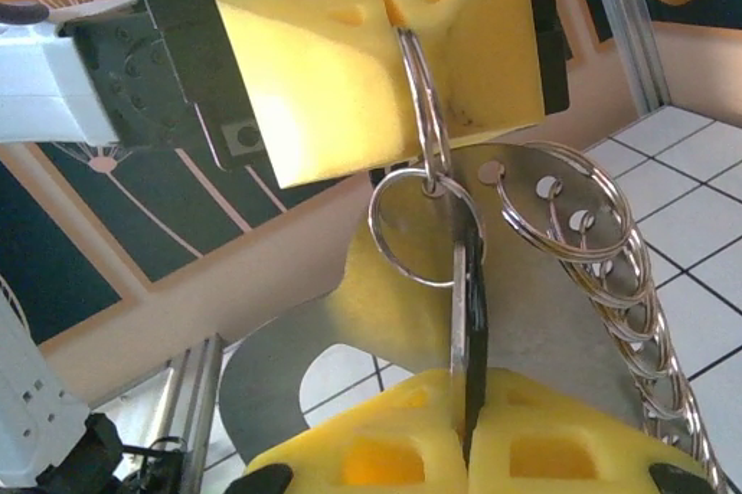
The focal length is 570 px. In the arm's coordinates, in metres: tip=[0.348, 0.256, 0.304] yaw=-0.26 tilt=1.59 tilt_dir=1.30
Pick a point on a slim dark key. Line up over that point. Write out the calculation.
Slim dark key: pixel (467, 304)
Where the gripper would land: below the image
Gap right in the image ≈ 0.008 m
Gap up in the image ≈ -0.002 m
Image right, in the arm's axes = (cos(yaw), sin(yaw)) = (cos(-0.26), sin(-0.26)) = (0.966, -0.257)
Image up, in the arm's axes = (-sin(yaw), cos(yaw)) = (0.257, 0.966)
Move = gap right · image right + gap up · image up = 0.008 · (0.966, -0.257) + (-0.002) · (0.257, 0.966) = (0.007, -0.004) m
New position = tip + move = (0.348, 0.256) + (0.007, -0.004) = (0.355, 0.252) m
Length of the move = √(0.007² + (-0.004)²) = 0.008 m
Lined up before the move (within 0.02 m)? 0.008 < 0.02, so yes
